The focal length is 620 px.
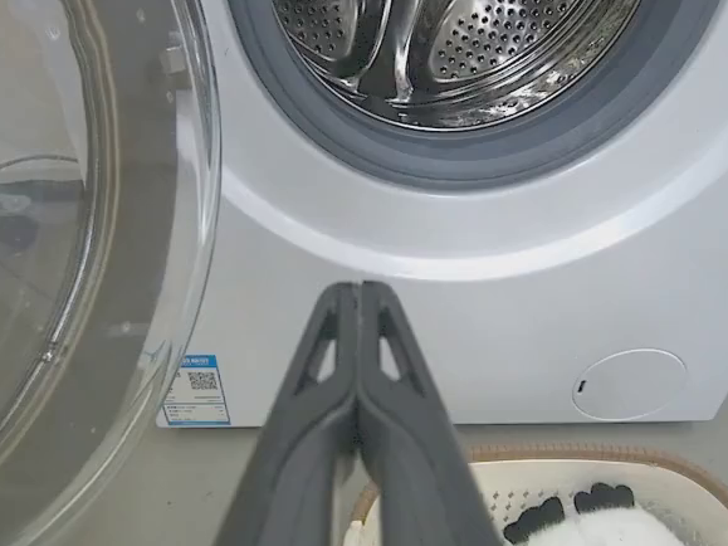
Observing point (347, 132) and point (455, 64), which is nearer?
point (347, 132)

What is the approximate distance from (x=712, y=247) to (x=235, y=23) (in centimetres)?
42.6

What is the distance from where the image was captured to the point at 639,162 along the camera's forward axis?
0.49m

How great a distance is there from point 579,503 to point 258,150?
38.1cm

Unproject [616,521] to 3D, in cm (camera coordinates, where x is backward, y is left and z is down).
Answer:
(-47.0, -19.2, 19.1)

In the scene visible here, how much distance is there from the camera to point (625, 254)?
0.52 metres

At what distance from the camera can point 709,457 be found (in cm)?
66.4

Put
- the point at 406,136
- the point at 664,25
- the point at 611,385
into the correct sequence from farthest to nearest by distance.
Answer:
the point at 611,385 → the point at 406,136 → the point at 664,25

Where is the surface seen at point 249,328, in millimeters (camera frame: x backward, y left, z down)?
(-579, 109, 53)

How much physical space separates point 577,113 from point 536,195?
0.07 metres

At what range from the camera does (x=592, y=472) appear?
19.77 inches

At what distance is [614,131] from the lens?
0.47 m

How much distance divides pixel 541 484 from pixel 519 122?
0.30m

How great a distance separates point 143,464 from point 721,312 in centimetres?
60.5

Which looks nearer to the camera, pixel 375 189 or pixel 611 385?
pixel 375 189

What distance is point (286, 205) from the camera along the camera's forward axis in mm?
516

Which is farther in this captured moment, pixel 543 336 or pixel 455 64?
pixel 455 64

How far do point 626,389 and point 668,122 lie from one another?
0.945ft

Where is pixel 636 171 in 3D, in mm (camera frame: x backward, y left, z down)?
(-495, -220, -82)

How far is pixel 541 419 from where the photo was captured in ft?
2.17

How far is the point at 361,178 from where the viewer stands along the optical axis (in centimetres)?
50.2

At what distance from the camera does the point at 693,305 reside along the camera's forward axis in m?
0.56

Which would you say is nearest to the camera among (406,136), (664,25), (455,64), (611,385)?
(664,25)
